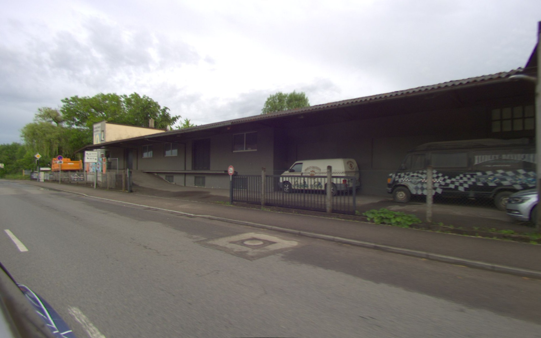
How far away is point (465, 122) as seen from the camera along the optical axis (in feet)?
40.1

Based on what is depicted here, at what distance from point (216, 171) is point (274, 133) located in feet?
20.5

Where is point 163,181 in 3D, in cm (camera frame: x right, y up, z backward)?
(-991, -123, -2722)

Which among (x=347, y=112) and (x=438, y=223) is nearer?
(x=438, y=223)

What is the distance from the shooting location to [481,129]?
38.8 ft

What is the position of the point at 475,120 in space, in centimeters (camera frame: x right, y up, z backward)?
(894, 199, -1199)

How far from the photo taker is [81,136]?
47789 millimetres

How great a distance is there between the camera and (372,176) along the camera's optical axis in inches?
587

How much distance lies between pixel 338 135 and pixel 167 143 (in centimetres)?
1428

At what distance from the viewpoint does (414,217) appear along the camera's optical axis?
7.73 meters

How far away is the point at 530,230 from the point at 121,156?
1464 inches

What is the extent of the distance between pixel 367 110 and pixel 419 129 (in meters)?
2.85

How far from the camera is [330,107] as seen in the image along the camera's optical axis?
1087 cm

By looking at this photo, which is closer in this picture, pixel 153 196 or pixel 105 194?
pixel 153 196

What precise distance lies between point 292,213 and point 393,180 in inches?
187

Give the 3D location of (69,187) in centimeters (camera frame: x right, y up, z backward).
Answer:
(-2120, -207, -3034)

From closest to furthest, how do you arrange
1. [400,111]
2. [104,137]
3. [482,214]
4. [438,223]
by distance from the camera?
[438,223] → [482,214] → [400,111] → [104,137]

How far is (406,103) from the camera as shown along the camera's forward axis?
13829 millimetres

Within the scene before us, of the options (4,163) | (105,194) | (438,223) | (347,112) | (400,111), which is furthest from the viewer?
(4,163)

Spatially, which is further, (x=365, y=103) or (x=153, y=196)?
(x=153, y=196)

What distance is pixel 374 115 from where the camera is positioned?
14.9 m

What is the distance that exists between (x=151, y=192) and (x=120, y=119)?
32772 mm

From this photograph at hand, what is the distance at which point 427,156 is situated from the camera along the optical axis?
10.9 metres
